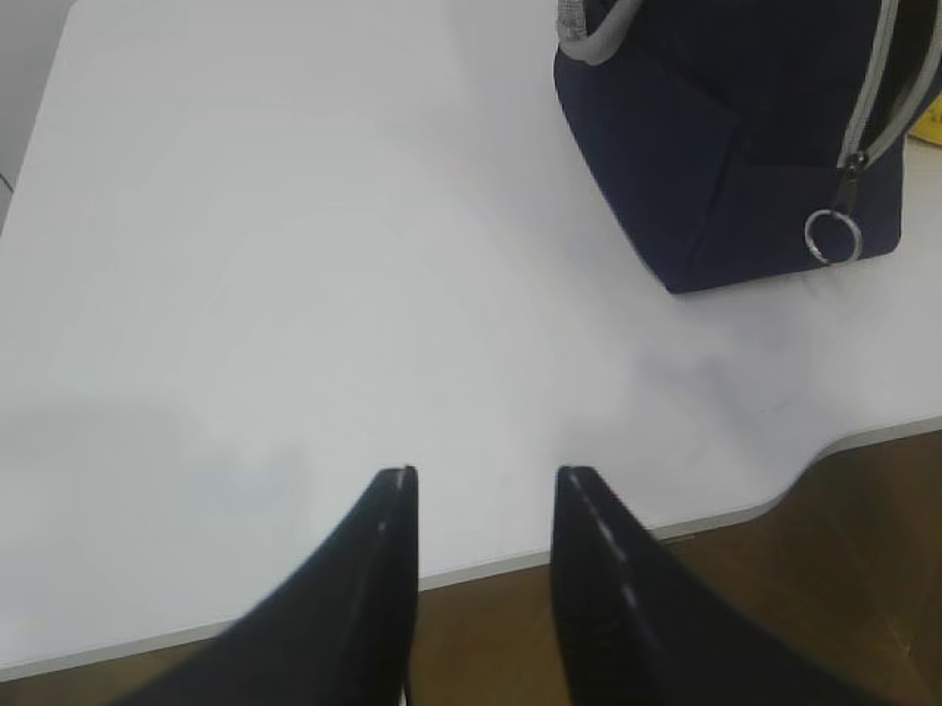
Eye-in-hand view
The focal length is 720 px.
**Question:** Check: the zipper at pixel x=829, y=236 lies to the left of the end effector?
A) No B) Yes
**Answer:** A) No

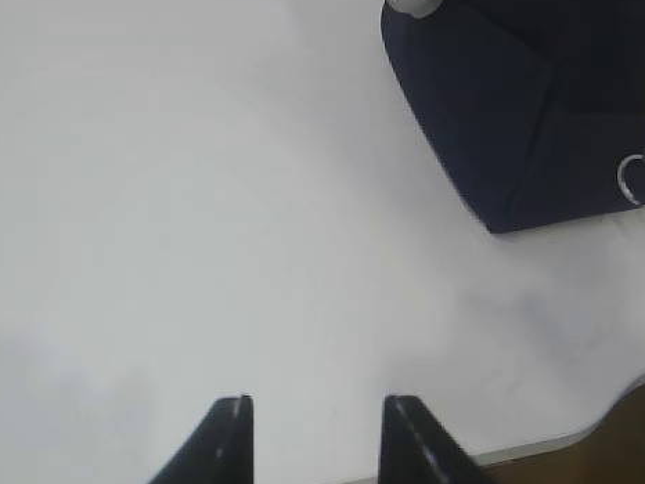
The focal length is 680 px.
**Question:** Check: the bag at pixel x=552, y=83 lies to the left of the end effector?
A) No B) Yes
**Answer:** A) No

